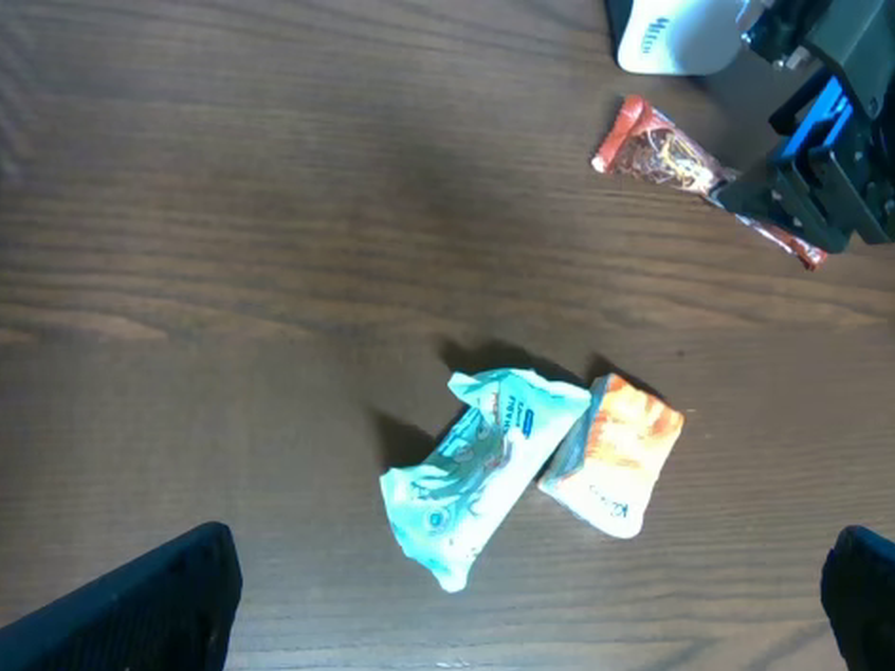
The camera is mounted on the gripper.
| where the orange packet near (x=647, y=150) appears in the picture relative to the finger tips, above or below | above |
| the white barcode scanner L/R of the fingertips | right |
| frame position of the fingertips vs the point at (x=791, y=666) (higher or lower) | higher |
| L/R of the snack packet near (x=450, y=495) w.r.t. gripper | left |
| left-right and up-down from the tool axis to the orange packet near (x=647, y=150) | 0.078 m right / 0.006 m up |
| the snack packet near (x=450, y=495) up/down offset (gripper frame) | 0.124 m down |
